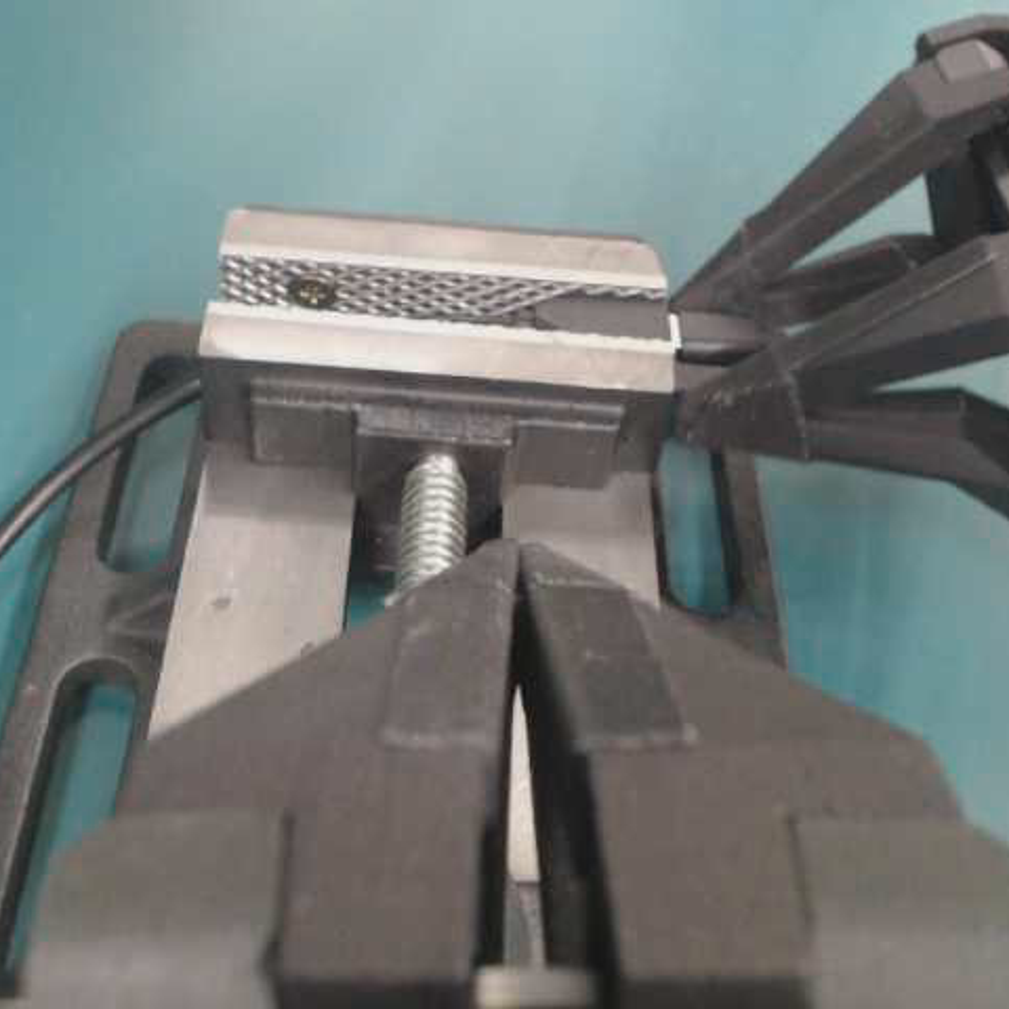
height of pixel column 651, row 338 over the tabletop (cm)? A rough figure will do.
5 centimeters.
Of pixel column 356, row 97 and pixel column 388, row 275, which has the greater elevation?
Pixel column 388, row 275.
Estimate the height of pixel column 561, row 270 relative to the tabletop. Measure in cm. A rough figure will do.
5 centimeters.
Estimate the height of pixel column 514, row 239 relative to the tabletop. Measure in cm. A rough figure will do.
5 centimeters.
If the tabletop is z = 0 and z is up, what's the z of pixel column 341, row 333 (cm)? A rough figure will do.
5 centimeters.
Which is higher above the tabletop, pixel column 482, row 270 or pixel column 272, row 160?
Pixel column 482, row 270.
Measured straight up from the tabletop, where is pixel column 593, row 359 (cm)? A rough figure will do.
6 centimeters.
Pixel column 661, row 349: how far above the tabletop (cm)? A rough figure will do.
6 centimeters.
